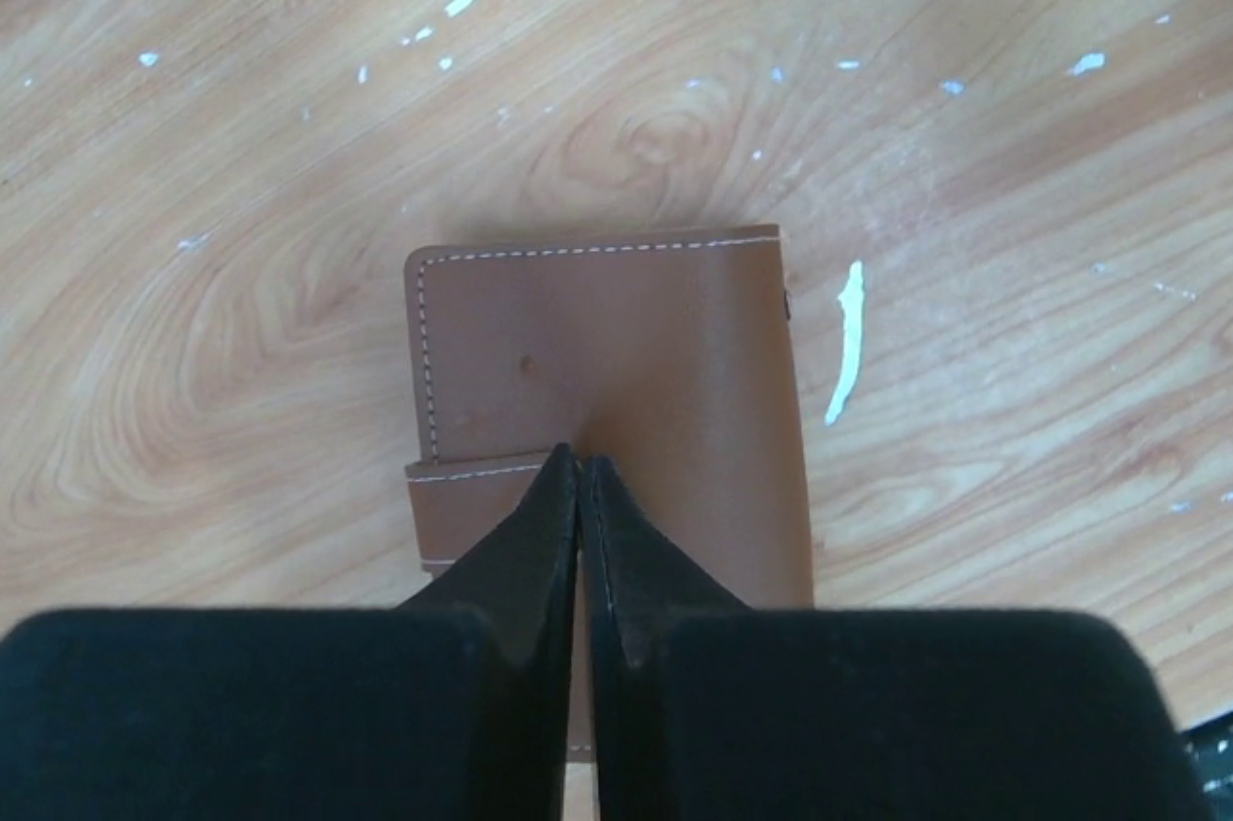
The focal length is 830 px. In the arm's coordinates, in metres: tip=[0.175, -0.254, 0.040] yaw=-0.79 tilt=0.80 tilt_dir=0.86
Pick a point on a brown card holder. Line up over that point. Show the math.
Brown card holder: pixel (595, 342)
Where the gripper would land: (598, 443)
Error right in the image ≈ 0.001 m
Error up in the image ≈ 0.023 m
Image right, in the arm's axes = (cos(yaw), sin(yaw)) = (cos(-0.79), sin(-0.79)) = (0.704, -0.710)
Image up, in the arm's axes = (-sin(yaw), cos(yaw)) = (0.710, 0.704)
Move = error right * image right + error up * image up = 0.001 * (0.704, -0.710) + 0.023 * (0.710, 0.704) = (0.017, 0.015) m
New position = tip + move = (0.175, -0.254) + (0.017, 0.015) = (0.192, -0.239) m
Length of the move = sqrt(0.017^2 + 0.015^2) = 0.023 m
Lined up before the move (within 0.02 m)? 0.023 >= 0.02, so no
